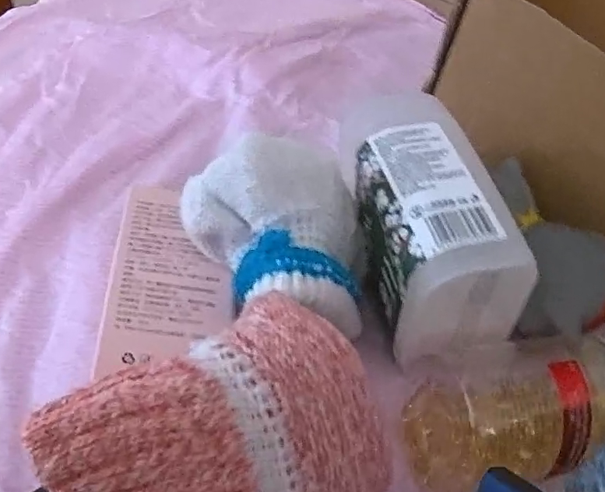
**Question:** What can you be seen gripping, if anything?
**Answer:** Nothing visibly gripped

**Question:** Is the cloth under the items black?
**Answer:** No, the cloth is pale pink.

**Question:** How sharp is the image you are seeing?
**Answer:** Somewhat soft and blurry

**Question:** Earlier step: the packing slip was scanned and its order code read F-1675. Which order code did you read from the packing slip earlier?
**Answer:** F-1675

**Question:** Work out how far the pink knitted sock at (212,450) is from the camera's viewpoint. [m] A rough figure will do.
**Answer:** 0.12

